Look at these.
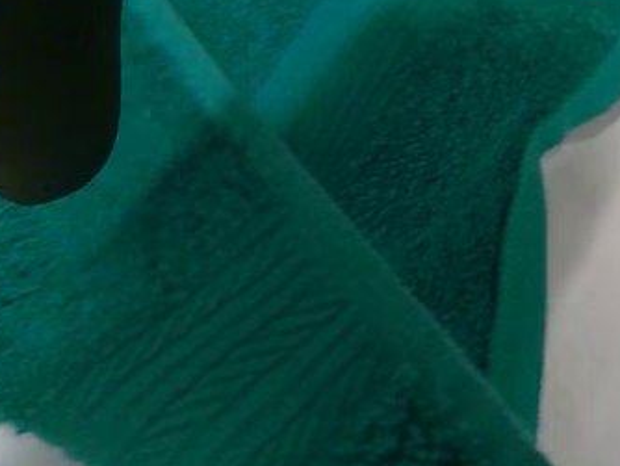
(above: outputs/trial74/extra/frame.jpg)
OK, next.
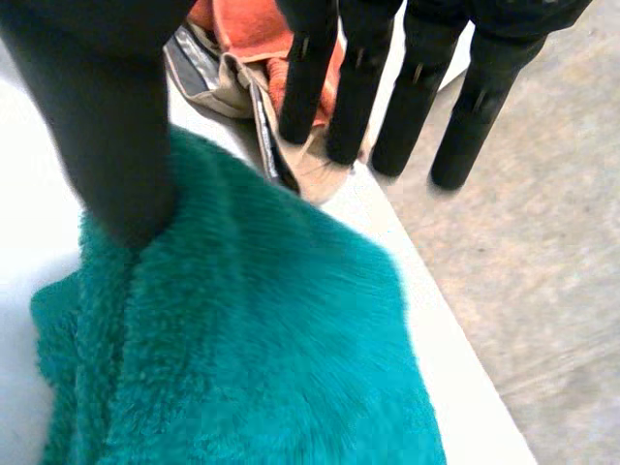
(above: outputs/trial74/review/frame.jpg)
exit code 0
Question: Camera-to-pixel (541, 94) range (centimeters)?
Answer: 69 cm

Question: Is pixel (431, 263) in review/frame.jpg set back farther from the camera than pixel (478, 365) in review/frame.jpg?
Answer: yes

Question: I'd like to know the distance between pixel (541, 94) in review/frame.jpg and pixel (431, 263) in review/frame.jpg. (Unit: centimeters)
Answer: 36 cm

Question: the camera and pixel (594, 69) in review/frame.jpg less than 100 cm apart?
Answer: yes

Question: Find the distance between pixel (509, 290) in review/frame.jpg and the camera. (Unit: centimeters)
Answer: 61 cm

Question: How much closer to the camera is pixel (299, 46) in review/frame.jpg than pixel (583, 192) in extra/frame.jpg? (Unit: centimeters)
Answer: 7 cm

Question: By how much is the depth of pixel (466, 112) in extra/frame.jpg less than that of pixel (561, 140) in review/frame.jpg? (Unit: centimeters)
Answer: 42 cm

